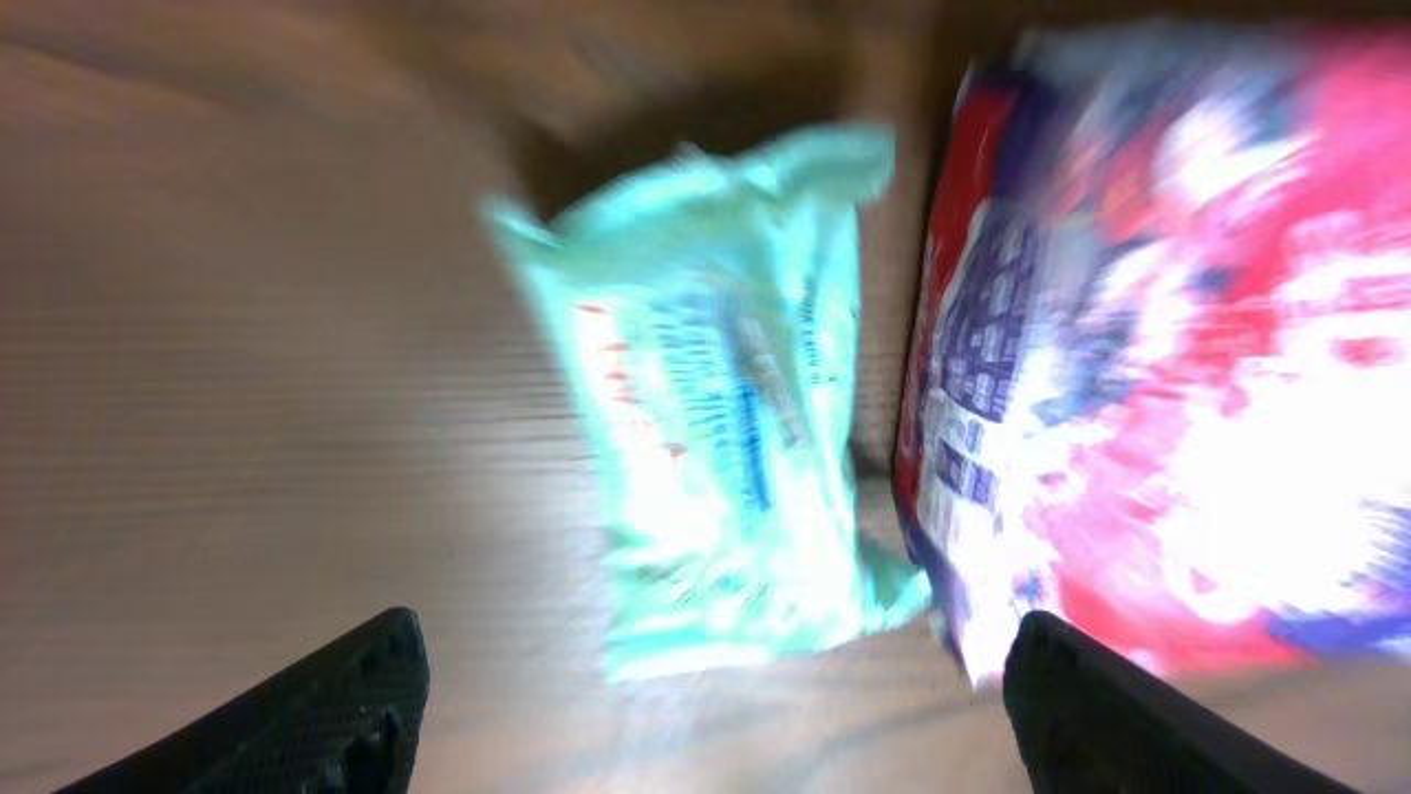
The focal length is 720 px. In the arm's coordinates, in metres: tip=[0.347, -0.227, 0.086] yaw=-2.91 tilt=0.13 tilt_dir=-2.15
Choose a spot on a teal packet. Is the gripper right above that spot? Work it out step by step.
Teal packet: at (717, 420)
Where the gripper would land: (679, 456)
Gap right in the image ≈ 0.007 m
Gap up in the image ≈ 0.010 m
Image right, in the arm's axes = (cos(yaw), sin(yaw)) = (cos(-2.91), sin(-2.91)) = (-0.973, -0.230)
Image up, in the arm's axes = (-sin(yaw), cos(yaw)) = (0.230, -0.973)
Move = gap right × image right + gap up × image up = 0.007 × (-0.973, -0.230) + 0.010 × (0.230, -0.973) = (-0.005, -0.011) m
New position = tip + move = (0.347, -0.227) + (-0.005, -0.011) = (0.342, -0.238) m
Length of the move = √((-0.005)² + (-0.011)²) = 0.012 m
Lined up (within 0.02 m)? 0.012 < 0.02, so yes
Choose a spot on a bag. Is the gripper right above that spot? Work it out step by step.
Bag: at (1169, 376)
Where the gripper would land: (679, 456)
Gap right in the image ≈ 0.082 m
Gap up in the image ≈ 0.027 m
Image right, in the arm's axes = (cos(yaw), sin(yaw)) = (cos(-2.91), sin(-2.91)) = (-0.973, -0.230)
Image up, in the arm's axes = (-sin(yaw), cos(yaw)) = (0.230, -0.973)
Move = gap right × image right + gap up × image up = 0.082 × (-0.973, -0.230) + 0.027 × (0.230, -0.973) = (-0.074, -0.045) m
New position = tip + move = (0.347, -0.227) + (-0.074, -0.045) = (0.273, -0.272) m
Length of the move = √((-0.074)² + (-0.045)²) = 0.087 m
Lined up (within 0.02 m)? 0.087 ≥ 0.02, so no
